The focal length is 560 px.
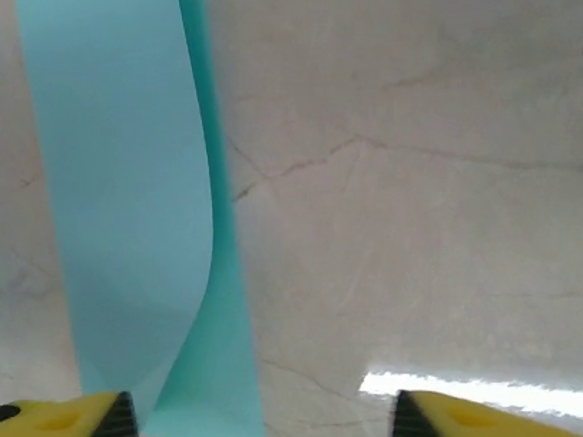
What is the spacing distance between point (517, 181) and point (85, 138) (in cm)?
16.6

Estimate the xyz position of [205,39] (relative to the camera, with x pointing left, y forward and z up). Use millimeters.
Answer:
(29, 185, 60)

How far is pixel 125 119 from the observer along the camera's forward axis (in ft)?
0.697

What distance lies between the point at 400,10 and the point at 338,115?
0.108 ft

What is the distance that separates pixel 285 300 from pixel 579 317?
3.39 inches

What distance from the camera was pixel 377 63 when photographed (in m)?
0.156

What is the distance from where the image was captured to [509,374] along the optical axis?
6.08 inches

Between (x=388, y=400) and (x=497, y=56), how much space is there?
0.341 ft

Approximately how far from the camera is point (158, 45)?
0.197 meters

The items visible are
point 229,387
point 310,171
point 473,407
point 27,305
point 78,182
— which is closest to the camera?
point 473,407

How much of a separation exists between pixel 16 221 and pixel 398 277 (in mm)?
194

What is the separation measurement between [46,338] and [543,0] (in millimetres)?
253

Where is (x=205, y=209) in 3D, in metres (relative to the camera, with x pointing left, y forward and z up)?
(0.031, 0.200, 0.003)

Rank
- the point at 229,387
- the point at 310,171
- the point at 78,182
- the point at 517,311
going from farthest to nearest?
the point at 78,182, the point at 229,387, the point at 310,171, the point at 517,311

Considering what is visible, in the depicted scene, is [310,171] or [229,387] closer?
[310,171]

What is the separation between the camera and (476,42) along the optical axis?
14.2cm

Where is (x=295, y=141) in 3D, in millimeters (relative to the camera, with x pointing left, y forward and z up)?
(-1, 175, 24)

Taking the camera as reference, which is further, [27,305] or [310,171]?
[27,305]

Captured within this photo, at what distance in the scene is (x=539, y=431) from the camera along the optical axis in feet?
0.247

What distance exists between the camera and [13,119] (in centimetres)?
25.2

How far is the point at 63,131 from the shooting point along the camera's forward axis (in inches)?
9.19

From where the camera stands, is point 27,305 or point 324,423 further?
point 27,305

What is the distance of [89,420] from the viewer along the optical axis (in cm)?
7.6
